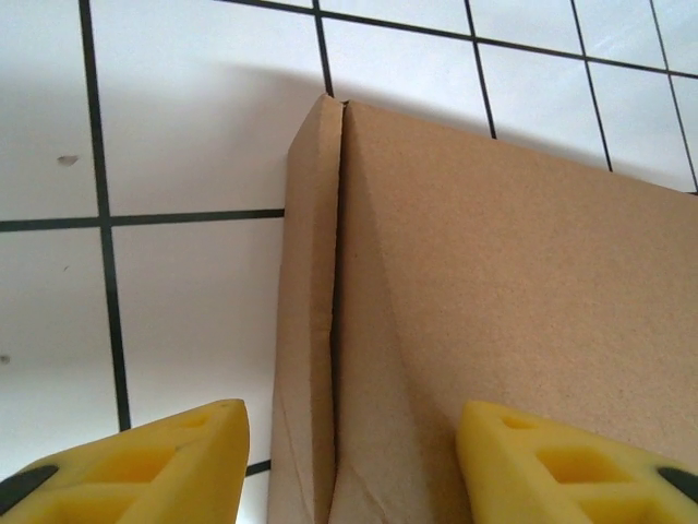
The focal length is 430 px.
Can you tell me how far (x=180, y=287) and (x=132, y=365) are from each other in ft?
0.11

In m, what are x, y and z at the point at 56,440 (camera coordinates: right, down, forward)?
(-0.096, 0.058, 0.141)

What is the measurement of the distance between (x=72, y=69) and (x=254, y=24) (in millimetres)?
79

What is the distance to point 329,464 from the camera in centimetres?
12.4

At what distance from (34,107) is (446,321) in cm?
16.1

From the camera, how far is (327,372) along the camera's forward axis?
0.13m

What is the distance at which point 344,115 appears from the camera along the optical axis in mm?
149

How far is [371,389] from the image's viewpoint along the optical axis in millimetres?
111

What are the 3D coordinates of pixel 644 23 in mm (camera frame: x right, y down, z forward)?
(232, -188, 334)

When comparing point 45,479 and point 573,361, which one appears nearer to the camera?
point 45,479

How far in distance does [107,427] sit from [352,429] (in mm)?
91

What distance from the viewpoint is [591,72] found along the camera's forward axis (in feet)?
0.97

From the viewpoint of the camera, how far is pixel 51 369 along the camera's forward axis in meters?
0.14

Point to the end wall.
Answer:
(305,328)

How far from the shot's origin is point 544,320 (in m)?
0.13

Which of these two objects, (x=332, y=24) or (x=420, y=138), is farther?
(x=332, y=24)

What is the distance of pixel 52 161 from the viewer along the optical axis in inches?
6.05

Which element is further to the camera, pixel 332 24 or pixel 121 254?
pixel 332 24
